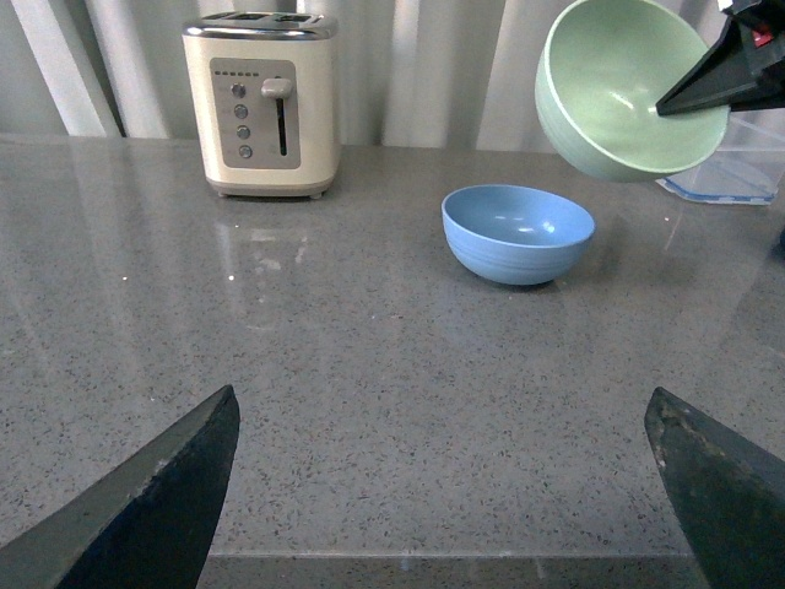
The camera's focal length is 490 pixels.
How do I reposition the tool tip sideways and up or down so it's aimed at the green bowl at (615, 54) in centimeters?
right 16.9 centimetres, up 4.7 centimetres

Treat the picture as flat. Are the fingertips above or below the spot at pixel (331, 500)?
above

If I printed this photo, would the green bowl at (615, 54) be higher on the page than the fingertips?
yes

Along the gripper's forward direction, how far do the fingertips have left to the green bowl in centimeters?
35.5 centimetres

